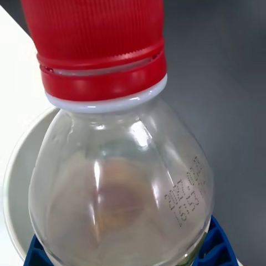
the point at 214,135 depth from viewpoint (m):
1.22
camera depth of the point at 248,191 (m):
1.14
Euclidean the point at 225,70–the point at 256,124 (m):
0.37
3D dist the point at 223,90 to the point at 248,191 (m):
0.59
